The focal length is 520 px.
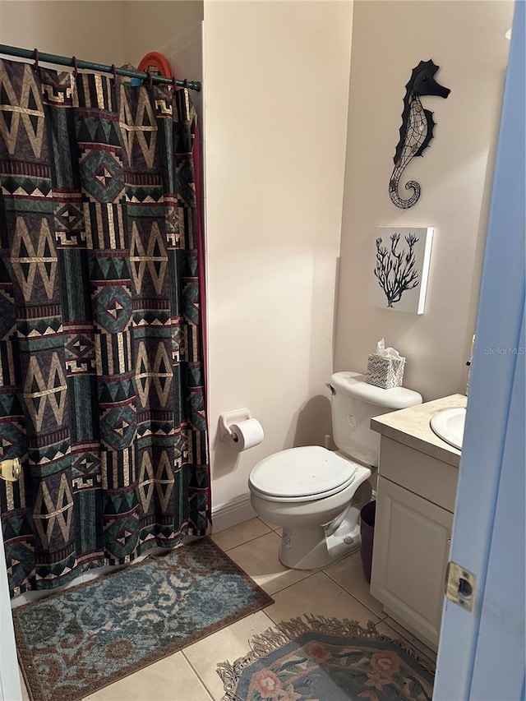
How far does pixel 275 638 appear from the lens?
1.80m

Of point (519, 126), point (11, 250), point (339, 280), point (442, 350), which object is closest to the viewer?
point (519, 126)

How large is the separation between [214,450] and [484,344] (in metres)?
1.79

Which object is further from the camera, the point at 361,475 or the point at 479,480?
the point at 361,475

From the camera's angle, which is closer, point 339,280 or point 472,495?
point 472,495

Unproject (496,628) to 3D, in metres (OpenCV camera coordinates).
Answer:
(0.29, 0.34, 0.65)

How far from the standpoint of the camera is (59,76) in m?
1.67

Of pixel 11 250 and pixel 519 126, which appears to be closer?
pixel 519 126

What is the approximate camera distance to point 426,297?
2.14 metres

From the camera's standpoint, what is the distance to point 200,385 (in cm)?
210

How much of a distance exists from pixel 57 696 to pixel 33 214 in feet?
4.85

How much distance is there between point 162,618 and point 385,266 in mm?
1644

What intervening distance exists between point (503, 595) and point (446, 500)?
992 millimetres

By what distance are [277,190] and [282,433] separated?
1.13 metres

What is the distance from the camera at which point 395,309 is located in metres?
2.26

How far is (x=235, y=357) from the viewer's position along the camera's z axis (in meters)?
2.28

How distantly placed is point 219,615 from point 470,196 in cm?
180

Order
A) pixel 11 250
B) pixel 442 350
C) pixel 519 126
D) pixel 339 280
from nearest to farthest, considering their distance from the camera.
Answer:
pixel 519 126, pixel 11 250, pixel 442 350, pixel 339 280

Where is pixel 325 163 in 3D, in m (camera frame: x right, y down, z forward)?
(0.29, -0.85, 2.38)

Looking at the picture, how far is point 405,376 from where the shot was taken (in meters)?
2.28

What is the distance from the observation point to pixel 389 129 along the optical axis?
2215mm

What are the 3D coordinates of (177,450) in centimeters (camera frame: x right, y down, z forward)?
(-35, 41, 212)

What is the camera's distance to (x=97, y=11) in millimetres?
2281
